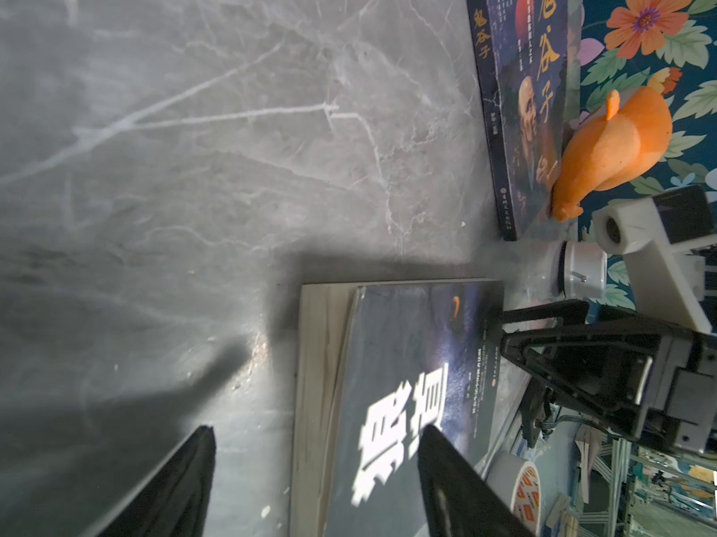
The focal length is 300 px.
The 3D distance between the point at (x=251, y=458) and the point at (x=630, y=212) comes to 27.0 cm.
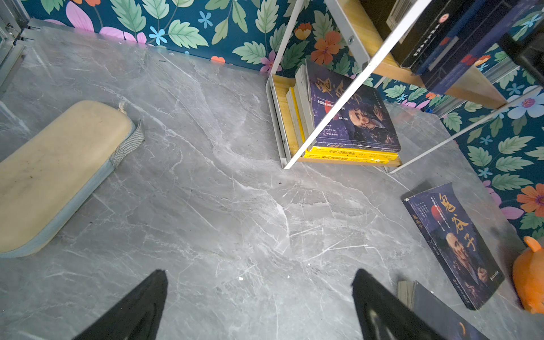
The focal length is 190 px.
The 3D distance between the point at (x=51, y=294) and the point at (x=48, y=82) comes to 27.8 cm.
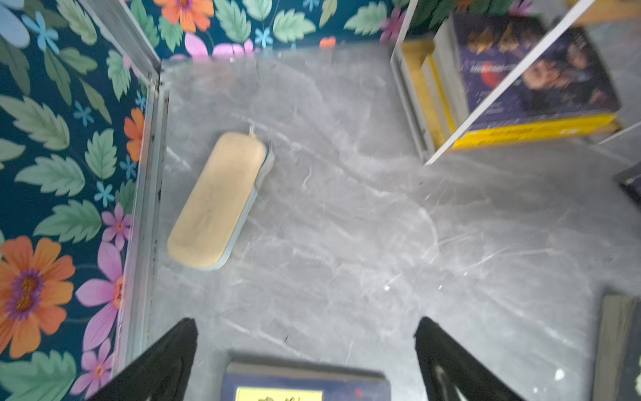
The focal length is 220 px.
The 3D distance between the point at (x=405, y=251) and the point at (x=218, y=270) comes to 25.5 cm.
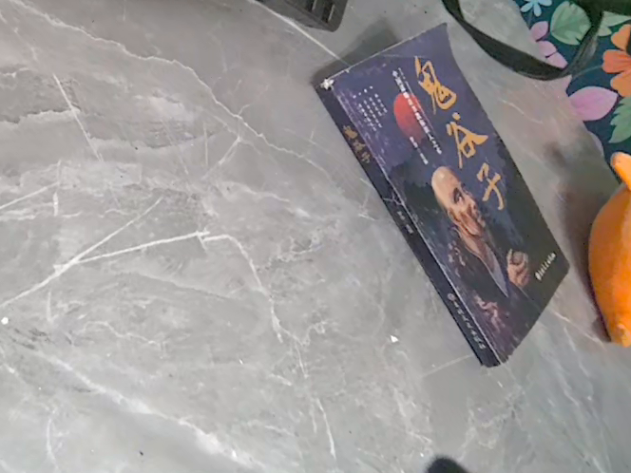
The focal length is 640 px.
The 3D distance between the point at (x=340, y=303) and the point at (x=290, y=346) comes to 5.5 cm.
